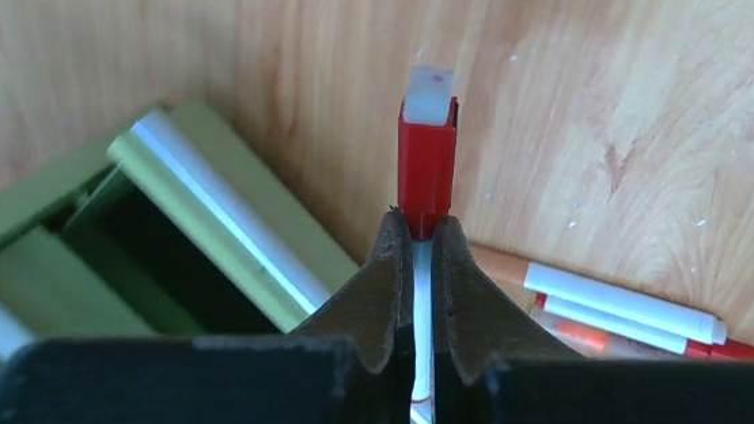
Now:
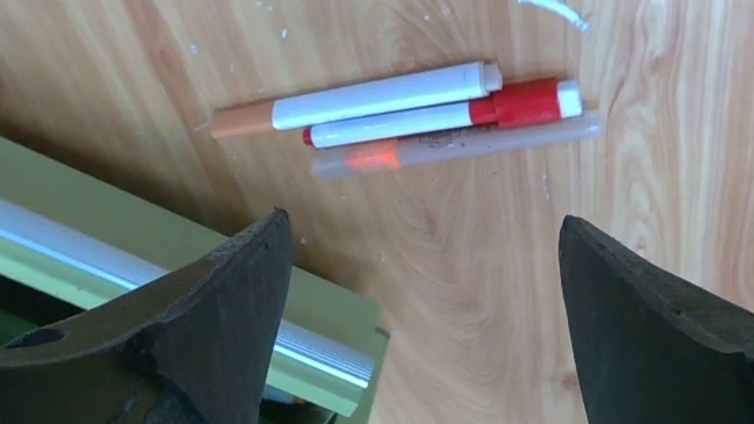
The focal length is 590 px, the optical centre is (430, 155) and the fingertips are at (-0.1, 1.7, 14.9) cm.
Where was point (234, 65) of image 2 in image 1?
[511, 222]
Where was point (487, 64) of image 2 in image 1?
[718, 321]
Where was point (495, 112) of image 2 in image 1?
[707, 355]
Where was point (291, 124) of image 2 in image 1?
[536, 287]
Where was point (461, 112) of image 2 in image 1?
[678, 342]
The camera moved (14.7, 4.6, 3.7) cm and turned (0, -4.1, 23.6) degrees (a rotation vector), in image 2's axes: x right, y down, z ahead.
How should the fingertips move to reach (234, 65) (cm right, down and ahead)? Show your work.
Match in image 1: (511, 222)
Lens distortion: small
Without the rotation = (511, 222) rotated by (0, 4.1, -23.6) degrees = (574, 176)
Parallax in x = 574 - 234 = 340 px
Pixels from centre = 574 - 430 = 144 px
Depth = (focal length * move right - pixels from centre * move ahead) / parallax = (590 * 14.7 - 144 * 3.7) / 340 = (8673 - 532.8) / 340 = 8140.2 / 340 = 23.9 cm
Right of the camera = (x - centre x) * depth / focal length = (234 - 430) * 23.9 / 590 = -7.9 cm
Down from the camera = (y - centre y) * depth / focal length = (65 - 155) * 23.9 / 590 = -3.6 cm
From the fingertips = (right, down, depth) - fingertips = (-7.9, -3.6, 23.9) - (-0.1, 1.7, 14.9) = (-7.8, -5.3, 9.0) cm
Would the fingertips close on that exact spot? no
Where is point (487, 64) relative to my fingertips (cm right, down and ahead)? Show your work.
Match in image 1: (718, 321)
Lens distortion: small
Without the rotation = (718, 321) rotated by (0, 4.1, -23.6) degrees = (816, 185)
Parallax in x = 816 - 487 = 329 px
Pixels from centre = 816 - 430 = 386 px
Depth = (focal length * move right - pixels from centre * move ahead) / parallax = (590 * 14.7 - 386 * 3.7) / 329 = (8673 - 1428.2) / 329 = 7244.8 / 329 = 22.0 cm
Right of the camera = (x - centre x) * depth / focal length = (487 - 430) * 22.0 / 590 = 2.1 cm
Down from the camera = (y - centre y) * depth / focal length = (64 - 155) * 22.0 / 590 = -3.4 cm
From the fingertips = (right, down, depth) - fingertips = (2.1, -3.4, 22.0) - (-0.1, 1.7, 14.9) = (2.2, -5.1, 7.1) cm
Would the fingertips close on that exact spot? no
